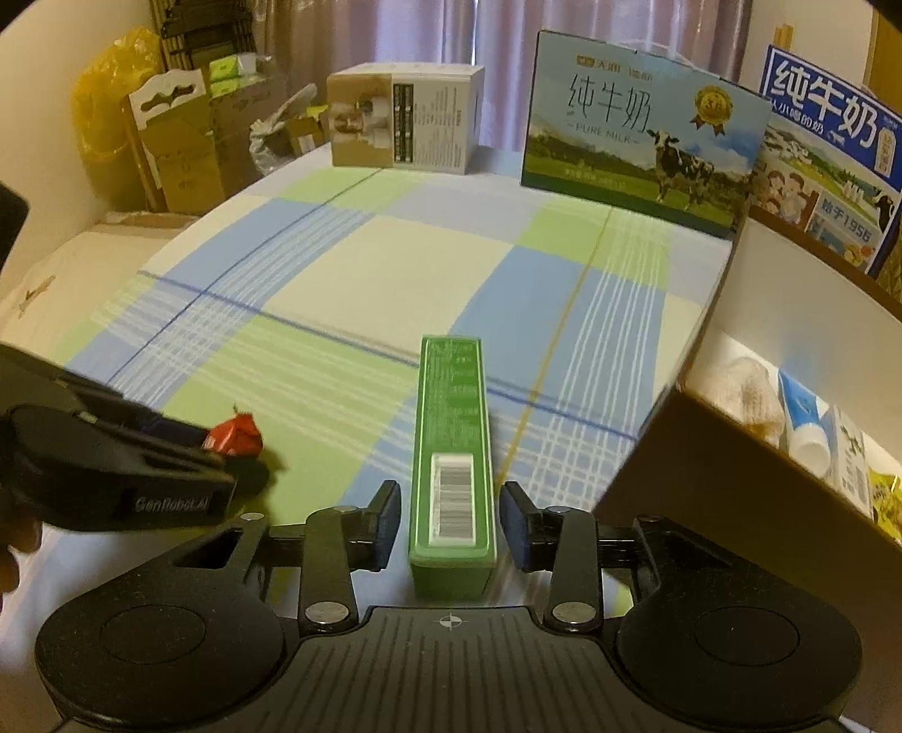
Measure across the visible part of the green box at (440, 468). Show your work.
Actual size: about 2.6 cm
Endpoints: (413, 468), (491, 468)
Apparent size = 491 - 413 = 78 px
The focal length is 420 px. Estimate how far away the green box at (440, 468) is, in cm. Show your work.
Depth = focal length * actual size / apparent size = 420 * 2.6 / 78 = 14.0 cm
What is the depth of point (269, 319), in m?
0.291
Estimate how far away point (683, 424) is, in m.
0.106
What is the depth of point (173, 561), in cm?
6.4
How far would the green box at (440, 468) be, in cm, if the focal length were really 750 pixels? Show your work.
Depth = focal length * actual size / apparent size = 750 * 2.6 / 78 = 25.0 cm
